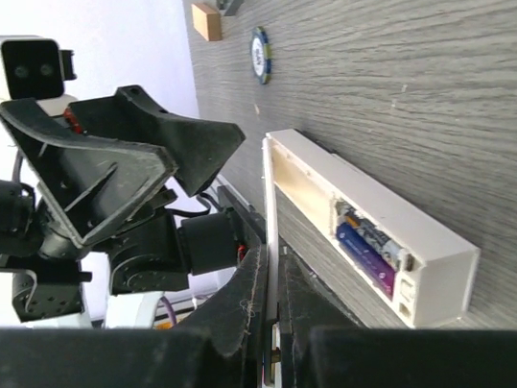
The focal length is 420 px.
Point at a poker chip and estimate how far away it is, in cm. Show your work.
Location: (260, 46)
Edges: (260, 27), (260, 83)
Span in pixels = 83 - 27 = 56 px
True span ≈ 3.7 cm
Distance from the camera = focal length * true span / span in pixels = 420 * 3.7 / 56 = 27.8 cm
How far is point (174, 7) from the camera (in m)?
0.649
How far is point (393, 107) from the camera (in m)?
0.162
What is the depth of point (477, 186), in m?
0.129
